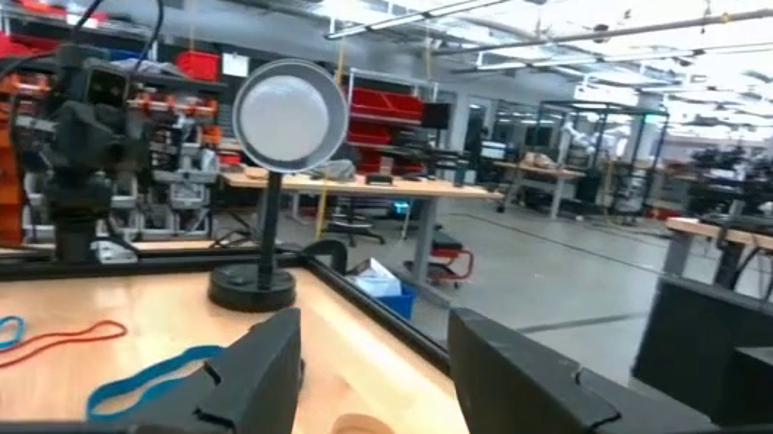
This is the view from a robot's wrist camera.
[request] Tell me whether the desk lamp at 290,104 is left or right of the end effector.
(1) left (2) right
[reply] 1
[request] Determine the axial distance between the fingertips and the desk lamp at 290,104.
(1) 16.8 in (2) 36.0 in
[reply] 1
